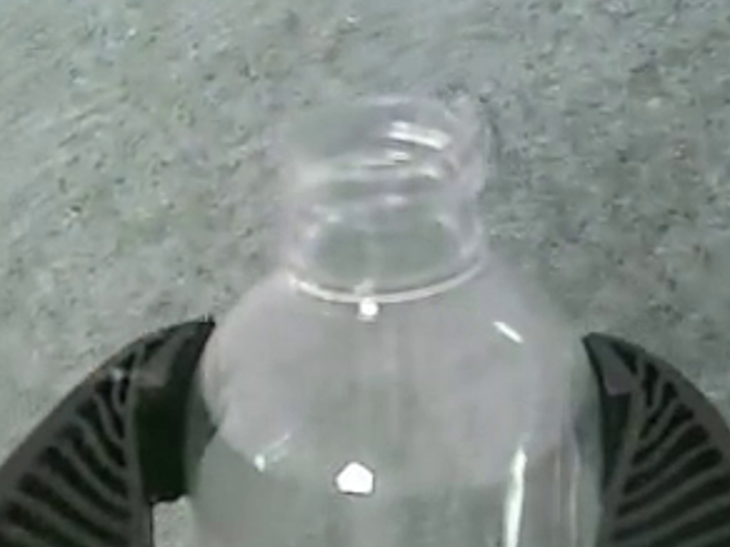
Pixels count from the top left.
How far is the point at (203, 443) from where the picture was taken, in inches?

4.8 inches

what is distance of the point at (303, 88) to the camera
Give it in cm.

36.6 centimetres

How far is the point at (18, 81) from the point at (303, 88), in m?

0.121 metres

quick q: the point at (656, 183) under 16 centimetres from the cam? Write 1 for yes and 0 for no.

0

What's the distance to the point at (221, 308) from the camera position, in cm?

33.5 centimetres

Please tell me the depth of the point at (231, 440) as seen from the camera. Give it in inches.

4.7 inches

